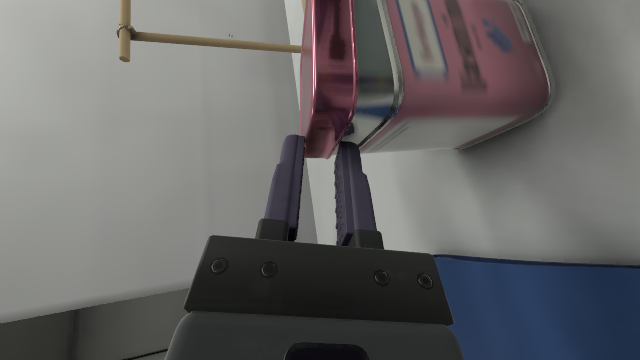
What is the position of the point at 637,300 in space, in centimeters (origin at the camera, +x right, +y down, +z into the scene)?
(12.6, 4.8, 9.4)

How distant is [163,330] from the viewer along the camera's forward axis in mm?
2447

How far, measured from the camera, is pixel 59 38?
852mm

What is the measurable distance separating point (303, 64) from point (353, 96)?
0.235ft

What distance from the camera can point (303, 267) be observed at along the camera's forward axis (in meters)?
0.065

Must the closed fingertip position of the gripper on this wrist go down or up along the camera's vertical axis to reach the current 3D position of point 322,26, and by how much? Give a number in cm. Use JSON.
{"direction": "up", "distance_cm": 4.5}

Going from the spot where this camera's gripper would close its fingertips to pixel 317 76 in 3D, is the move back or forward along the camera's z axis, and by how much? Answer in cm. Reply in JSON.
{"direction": "back", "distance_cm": 3.9}

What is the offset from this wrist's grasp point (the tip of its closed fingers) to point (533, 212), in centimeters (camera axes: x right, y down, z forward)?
(12.4, 3.5, 0.8)

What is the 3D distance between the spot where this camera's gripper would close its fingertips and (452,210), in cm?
13.4

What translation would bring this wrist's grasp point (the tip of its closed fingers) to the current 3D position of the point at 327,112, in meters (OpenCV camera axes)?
(0.003, -0.011, -0.034)

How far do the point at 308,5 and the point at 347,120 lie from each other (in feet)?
0.221

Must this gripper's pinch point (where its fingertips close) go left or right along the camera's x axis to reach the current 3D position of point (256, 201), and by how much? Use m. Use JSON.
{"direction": "left", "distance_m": 0.239}

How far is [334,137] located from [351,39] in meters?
0.042

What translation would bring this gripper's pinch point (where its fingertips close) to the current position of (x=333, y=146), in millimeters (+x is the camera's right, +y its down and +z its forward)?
(7, -2, 0)

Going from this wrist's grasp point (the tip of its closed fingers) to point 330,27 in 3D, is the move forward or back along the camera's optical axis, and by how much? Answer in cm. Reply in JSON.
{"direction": "back", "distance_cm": 3.4}

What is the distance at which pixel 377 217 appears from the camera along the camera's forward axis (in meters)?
0.317

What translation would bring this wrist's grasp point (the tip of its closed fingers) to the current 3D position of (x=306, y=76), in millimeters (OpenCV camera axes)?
(-7, -38, -5)

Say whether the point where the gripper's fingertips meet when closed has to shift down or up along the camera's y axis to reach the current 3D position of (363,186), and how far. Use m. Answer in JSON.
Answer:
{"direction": "down", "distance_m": 0.019}

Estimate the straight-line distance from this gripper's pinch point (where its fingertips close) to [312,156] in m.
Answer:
0.018

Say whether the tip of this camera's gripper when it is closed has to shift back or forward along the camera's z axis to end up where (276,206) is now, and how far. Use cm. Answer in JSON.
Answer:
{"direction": "back", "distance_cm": 4.0}
